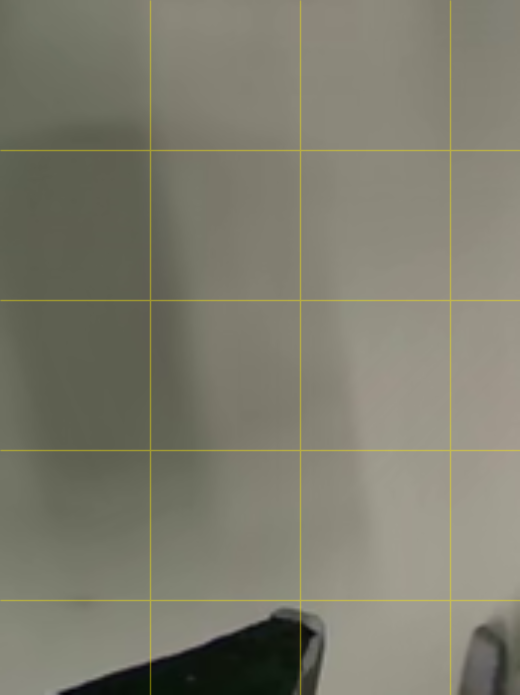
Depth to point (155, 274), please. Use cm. Around 12.3 cm.
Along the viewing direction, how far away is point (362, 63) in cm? Around 12.6 cm.
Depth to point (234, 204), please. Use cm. Around 12.4 cm.
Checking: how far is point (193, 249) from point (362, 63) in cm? Around 3.1 cm.
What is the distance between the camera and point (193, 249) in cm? Around 12.4 cm.
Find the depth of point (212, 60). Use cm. Around 11.9 cm.
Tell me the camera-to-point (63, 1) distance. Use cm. Around 11.1 cm.
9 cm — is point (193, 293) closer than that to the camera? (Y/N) N.
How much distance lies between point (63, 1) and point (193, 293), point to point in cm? Around 3.6 cm.
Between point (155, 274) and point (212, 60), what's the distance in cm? Around 2.5 cm.
